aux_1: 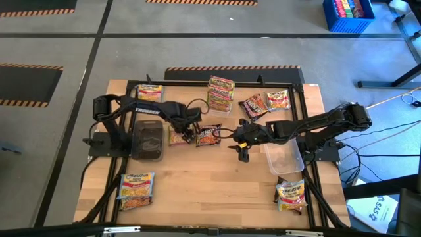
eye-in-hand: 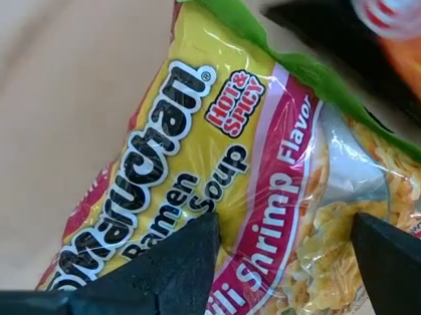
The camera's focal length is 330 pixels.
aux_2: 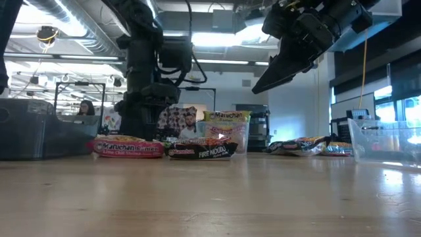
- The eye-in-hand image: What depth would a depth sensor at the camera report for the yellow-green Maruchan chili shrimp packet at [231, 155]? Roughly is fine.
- 95 mm.
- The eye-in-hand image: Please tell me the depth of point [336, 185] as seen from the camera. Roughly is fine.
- 93 mm.
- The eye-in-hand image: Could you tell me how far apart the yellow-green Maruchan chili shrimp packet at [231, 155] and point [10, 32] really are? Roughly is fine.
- 80 mm.
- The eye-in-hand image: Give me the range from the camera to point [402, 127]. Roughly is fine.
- 115 mm.
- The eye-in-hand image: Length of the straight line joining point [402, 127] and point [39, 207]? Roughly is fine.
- 140 mm.
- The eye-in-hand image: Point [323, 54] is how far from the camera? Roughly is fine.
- 111 mm.
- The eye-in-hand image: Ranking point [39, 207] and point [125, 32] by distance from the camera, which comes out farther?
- Point [39, 207].
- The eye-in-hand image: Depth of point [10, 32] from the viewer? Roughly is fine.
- 112 mm.
